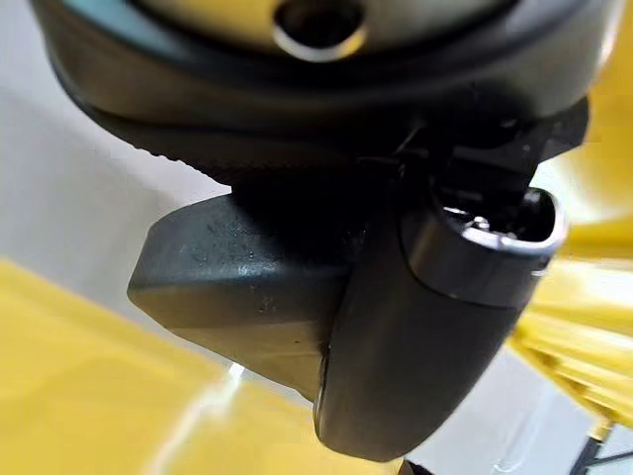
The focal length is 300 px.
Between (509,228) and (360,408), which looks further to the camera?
(360,408)

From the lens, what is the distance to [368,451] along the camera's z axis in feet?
0.342

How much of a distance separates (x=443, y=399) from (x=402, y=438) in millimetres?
26

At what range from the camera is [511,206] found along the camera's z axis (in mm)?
62

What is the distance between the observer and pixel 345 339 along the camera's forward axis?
82 millimetres

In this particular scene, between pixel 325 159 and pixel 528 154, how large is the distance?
0.038 m

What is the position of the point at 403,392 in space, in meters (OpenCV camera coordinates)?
(0.019, 0.038, 0.080)

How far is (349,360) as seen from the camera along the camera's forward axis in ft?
0.266

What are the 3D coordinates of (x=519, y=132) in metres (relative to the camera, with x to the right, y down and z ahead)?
(0.034, -0.021, 0.054)

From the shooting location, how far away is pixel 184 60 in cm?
4.8

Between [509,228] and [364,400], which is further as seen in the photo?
[364,400]

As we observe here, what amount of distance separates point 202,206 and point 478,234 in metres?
0.085

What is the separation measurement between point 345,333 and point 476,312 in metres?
0.034

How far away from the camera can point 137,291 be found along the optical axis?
0.093 metres

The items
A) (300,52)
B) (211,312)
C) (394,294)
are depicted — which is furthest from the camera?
(211,312)

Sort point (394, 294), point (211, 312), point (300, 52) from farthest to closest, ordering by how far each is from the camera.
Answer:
point (211, 312), point (394, 294), point (300, 52)

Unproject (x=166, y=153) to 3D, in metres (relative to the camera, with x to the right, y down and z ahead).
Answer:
(-0.034, -0.020, 0.063)

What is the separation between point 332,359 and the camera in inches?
3.44

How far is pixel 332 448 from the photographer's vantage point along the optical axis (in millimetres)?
109

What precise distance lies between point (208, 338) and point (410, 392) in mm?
67

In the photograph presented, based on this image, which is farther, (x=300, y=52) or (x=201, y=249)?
(x=201, y=249)

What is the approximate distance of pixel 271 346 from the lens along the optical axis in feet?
0.323

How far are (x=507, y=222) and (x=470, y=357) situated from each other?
0.106ft
